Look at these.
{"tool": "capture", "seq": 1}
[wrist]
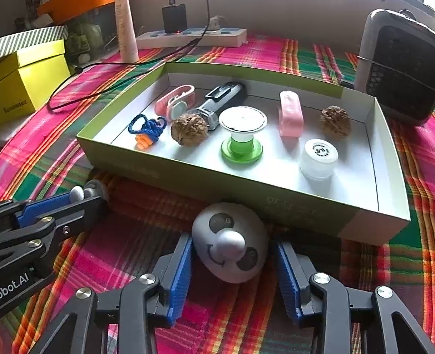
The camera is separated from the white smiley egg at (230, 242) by 0.101 m.
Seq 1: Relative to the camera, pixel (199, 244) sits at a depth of 0.109 m.
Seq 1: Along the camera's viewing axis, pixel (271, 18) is 0.432 m out.
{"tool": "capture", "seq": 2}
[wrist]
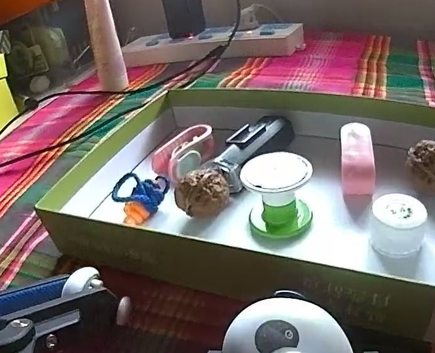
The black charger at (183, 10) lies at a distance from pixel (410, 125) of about 0.365 m.
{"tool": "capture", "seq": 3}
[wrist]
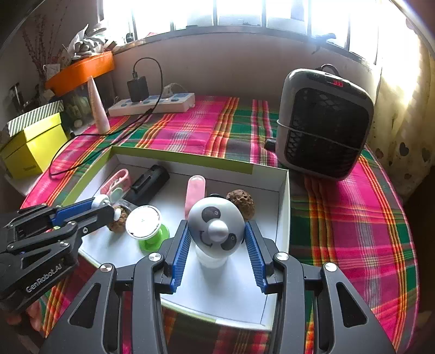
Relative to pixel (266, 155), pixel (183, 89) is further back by 0.198 m.
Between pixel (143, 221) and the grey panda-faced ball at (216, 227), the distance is 0.067 m.
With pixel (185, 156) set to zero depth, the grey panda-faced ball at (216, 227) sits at -0.082 m.
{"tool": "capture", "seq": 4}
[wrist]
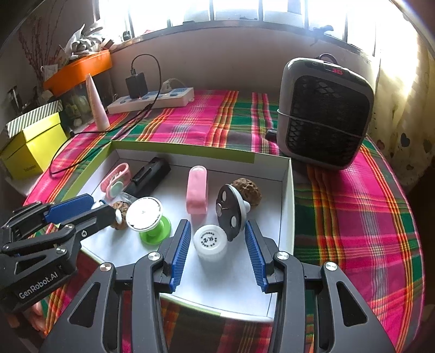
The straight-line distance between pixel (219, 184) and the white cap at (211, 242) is 0.074 m.
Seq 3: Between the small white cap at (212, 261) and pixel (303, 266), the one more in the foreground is pixel (303, 266).
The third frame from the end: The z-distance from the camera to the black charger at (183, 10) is 0.488 m.
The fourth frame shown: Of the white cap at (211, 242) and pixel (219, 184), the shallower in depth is the white cap at (211, 242).
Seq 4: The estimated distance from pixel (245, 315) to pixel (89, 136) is 0.443 m.
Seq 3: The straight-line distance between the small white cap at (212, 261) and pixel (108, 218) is 0.101 m.
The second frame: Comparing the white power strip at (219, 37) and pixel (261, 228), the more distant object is the white power strip at (219, 37).
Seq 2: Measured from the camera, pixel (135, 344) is 0.157 m away.
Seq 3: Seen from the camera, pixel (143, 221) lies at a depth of 0.129 m.
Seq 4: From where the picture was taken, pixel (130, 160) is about 0.220 m away.
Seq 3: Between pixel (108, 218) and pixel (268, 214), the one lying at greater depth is pixel (268, 214).
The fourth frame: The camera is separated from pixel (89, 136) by 0.309 m.
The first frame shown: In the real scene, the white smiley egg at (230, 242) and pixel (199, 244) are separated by 0.017 m, point to point.
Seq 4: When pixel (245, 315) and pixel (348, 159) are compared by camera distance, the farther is pixel (348, 159).
